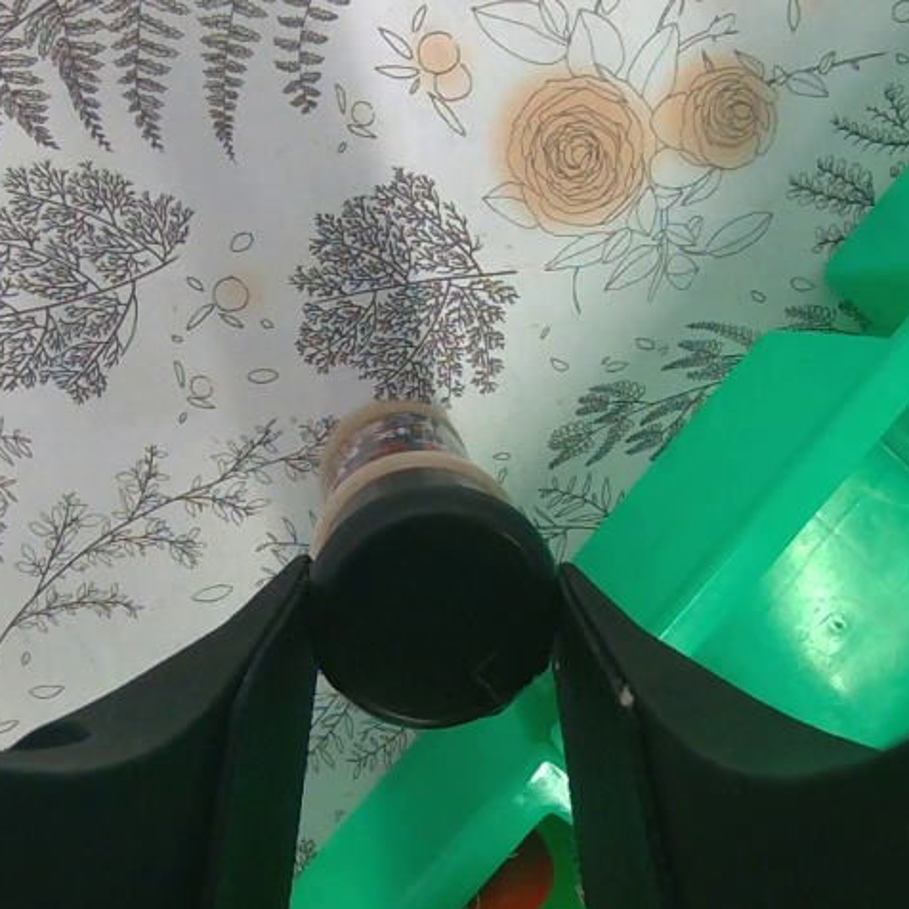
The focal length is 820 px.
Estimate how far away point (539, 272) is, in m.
0.22
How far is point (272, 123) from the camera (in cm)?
20.7
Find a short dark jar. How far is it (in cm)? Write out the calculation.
Location: (424, 633)
Endpoints: (310, 554), (556, 581)
Span in the image = sqrt((556 - 310)^2 + (581 - 554)^2) = 247 px
True span ≈ 3.8 cm
Depth = focal length * true span / span in the image = 820 * 3.8 / 247 = 12.6 cm
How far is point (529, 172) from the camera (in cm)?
21.6
